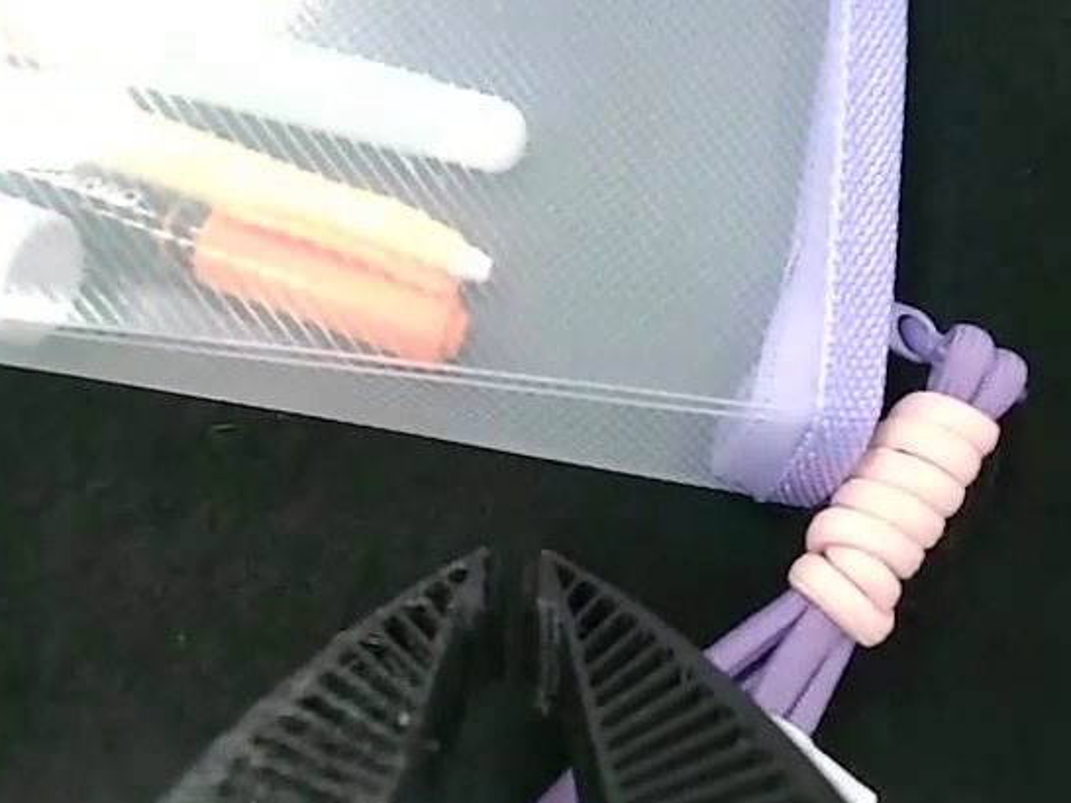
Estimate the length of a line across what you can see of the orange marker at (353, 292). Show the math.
Real size ≈ 5.0 cm
Opposite edges: (198, 237), (466, 332)
Size in the image = sqrt((466 - 198)^2 + (332 - 237)^2) = 284 px
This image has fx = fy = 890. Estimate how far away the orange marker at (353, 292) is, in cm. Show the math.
Distance = focal length * real size / size in the image = 890 * 5.0 / 284 = 15.7 cm
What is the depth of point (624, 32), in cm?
16.8
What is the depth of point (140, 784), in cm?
14.4
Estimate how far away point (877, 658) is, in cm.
15.3
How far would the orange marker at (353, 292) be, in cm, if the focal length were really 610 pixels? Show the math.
Distance = focal length * real size / size in the image = 610 * 5.0 / 284 = 10.7 cm
